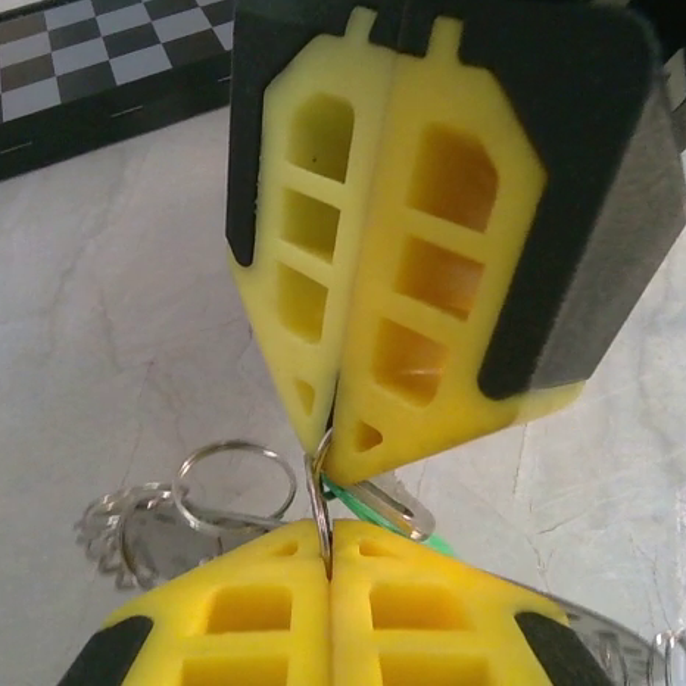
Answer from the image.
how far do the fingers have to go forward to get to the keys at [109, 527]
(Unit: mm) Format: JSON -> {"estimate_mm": 120}
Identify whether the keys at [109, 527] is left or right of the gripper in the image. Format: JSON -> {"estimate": "left"}
